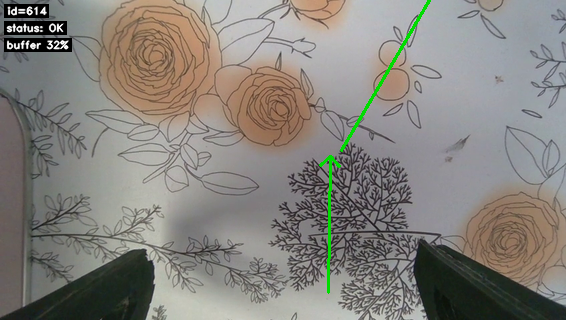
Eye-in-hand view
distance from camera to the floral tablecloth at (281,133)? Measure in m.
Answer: approximately 0.101 meters
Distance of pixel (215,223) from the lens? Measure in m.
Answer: approximately 0.105 meters
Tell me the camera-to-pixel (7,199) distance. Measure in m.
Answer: approximately 0.099 meters
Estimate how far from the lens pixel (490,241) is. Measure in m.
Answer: approximately 0.109 meters
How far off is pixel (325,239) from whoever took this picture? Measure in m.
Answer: approximately 0.107 meters
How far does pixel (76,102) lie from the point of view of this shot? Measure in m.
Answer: approximately 0.097 meters
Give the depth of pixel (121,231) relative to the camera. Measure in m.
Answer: approximately 0.105 meters
